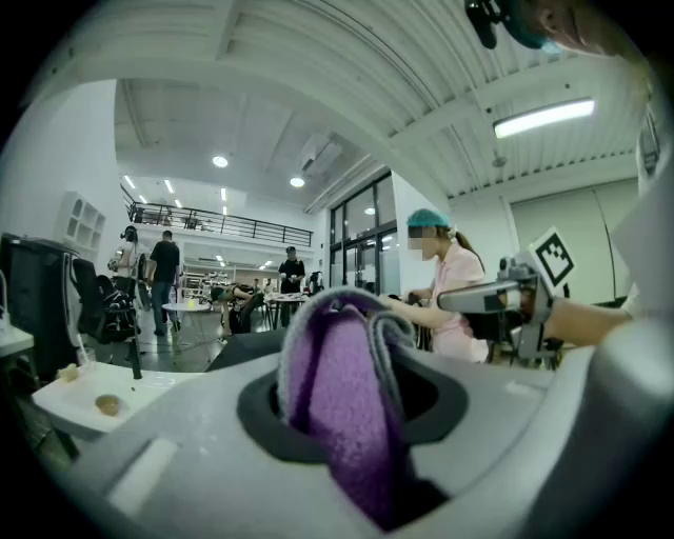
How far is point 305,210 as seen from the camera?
714.0cm

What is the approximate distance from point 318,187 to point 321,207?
3.244ft

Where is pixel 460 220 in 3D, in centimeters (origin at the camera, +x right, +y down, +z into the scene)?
(218.8, -88.0, 257.4)

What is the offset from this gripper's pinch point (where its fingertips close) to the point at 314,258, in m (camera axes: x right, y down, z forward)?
(-1.389, -0.434, 6.954)

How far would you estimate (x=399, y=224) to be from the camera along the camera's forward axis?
374.2 cm

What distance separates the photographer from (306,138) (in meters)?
4.369

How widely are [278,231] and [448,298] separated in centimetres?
736.0

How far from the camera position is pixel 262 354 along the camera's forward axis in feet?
2.884

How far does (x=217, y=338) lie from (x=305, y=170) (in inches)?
202.49

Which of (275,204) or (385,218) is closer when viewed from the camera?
(385,218)

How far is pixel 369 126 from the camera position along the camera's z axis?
133.6 cm

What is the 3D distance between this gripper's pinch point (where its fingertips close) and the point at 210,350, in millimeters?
2702

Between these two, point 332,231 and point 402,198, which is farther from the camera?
point 332,231

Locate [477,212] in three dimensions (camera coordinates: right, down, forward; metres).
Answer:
(2.403, -0.997, 2.319)

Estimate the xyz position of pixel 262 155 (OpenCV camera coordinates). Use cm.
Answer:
(-310.7, -422.0, 489.1)

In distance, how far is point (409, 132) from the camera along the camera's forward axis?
56.31 inches

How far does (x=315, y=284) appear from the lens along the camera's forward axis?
6083 mm

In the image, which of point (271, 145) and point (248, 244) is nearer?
point (271, 145)

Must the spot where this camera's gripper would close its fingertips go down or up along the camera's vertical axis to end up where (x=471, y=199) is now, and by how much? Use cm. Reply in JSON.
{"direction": "up", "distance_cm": 132.0}

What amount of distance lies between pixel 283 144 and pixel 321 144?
5.079 ft

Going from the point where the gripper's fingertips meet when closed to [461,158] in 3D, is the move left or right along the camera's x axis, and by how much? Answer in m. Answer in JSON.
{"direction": "right", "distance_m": 1.649}

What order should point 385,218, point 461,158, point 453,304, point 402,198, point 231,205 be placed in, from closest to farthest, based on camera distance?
1. point 453,304
2. point 461,158
3. point 402,198
4. point 385,218
5. point 231,205

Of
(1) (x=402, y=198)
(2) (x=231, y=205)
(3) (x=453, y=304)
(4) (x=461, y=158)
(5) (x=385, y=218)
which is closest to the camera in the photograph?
(3) (x=453, y=304)

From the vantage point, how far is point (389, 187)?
458.5 cm

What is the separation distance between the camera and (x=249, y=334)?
1008 mm

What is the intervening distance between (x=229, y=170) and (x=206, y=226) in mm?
2520

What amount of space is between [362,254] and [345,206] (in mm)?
2314
